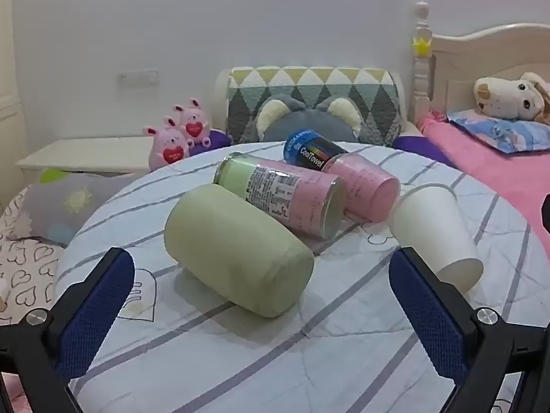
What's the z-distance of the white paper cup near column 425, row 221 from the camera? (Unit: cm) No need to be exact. 22
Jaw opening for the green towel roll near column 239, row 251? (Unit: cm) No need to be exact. 7
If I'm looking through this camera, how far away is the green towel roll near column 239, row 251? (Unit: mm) 206
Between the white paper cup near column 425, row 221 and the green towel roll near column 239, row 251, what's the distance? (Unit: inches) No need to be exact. 6
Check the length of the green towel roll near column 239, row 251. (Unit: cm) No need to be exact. 12
